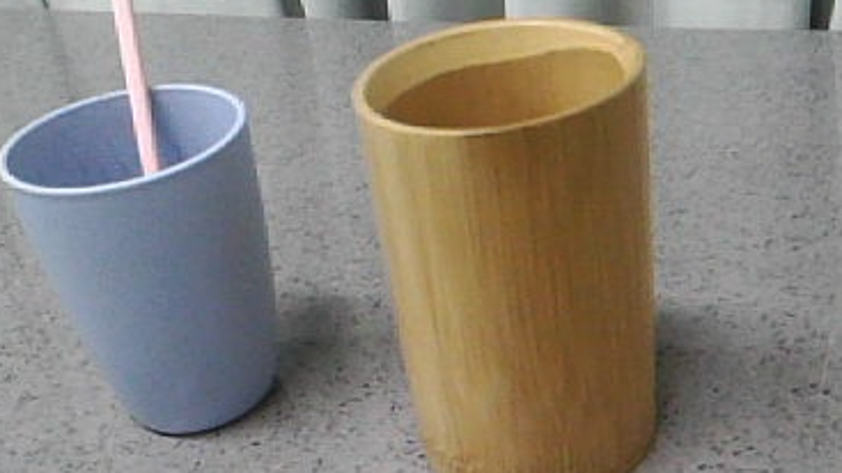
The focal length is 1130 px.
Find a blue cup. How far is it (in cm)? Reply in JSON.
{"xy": [157, 262], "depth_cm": 34.9}
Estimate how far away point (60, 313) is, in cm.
48.0
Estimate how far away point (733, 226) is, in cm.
48.2
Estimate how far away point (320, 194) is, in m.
0.551
